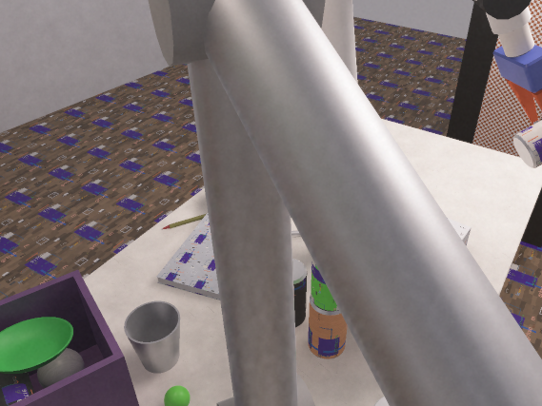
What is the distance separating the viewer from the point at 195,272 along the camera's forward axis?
1049mm

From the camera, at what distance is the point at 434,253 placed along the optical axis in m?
0.243

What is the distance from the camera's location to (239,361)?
1.803 feet

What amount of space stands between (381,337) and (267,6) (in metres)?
0.207

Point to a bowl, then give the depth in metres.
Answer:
[27,345], 0.791 metres

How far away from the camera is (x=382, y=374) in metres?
0.245

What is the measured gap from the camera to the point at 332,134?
0.275 m

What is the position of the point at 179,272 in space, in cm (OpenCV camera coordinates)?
(-18.1, 13.8, 105.0)

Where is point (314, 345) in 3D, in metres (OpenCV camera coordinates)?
(0.075, 0.243, 0.882)

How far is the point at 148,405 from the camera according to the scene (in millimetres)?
839

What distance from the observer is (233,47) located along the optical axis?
31.9 centimetres

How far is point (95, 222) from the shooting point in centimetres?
261.3
